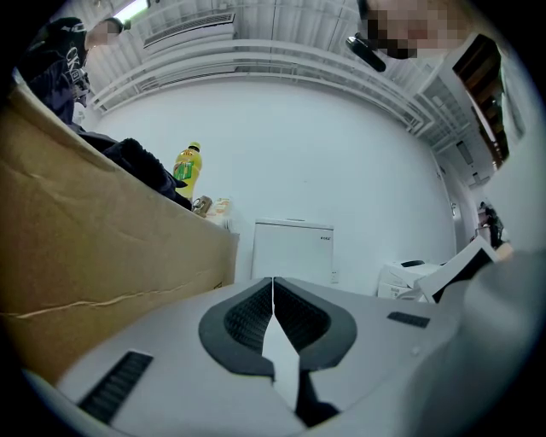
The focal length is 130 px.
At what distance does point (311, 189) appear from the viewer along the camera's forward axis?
2.750 feet

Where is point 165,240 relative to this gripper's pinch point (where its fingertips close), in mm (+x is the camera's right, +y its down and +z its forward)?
(-152, -23, 32)

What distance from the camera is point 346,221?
0.816m

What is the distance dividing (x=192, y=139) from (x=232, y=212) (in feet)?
2.428

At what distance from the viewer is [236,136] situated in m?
0.883

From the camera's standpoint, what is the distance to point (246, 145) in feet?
2.847

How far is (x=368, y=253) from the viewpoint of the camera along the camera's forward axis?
784 millimetres

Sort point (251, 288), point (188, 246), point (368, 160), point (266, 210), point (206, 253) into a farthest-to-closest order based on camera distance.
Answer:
point (368, 160) → point (266, 210) → point (206, 253) → point (188, 246) → point (251, 288)

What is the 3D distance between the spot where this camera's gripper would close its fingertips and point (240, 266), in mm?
651

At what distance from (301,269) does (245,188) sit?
575 millimetres

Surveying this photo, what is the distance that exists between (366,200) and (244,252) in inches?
38.05

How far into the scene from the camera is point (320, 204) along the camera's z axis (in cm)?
82.1

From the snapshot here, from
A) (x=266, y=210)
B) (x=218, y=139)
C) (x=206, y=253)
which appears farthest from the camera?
(x=218, y=139)

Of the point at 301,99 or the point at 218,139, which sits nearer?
the point at 218,139

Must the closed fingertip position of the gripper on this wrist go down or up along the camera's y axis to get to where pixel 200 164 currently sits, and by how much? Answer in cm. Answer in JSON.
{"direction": "up", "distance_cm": 19.0}

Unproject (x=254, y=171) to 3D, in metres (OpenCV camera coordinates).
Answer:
(-0.118, -0.304, 0.826)

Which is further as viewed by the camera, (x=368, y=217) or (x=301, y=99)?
(x=301, y=99)

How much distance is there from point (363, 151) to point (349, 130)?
273 millimetres

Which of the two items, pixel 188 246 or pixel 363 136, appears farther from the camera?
pixel 363 136

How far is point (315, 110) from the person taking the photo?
1.044 m

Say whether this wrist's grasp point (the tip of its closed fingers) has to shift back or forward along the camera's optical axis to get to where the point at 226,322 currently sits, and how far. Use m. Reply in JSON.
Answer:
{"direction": "back", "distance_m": 0.056}

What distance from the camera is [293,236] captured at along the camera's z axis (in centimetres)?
53.1

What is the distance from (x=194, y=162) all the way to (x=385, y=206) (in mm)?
1297

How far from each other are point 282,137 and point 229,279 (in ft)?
3.354

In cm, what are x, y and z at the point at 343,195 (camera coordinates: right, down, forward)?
(51.2, -15.6, 85.4)

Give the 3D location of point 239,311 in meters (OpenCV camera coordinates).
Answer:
(-0.020, 0.056, 0.066)

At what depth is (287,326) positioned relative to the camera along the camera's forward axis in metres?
0.085
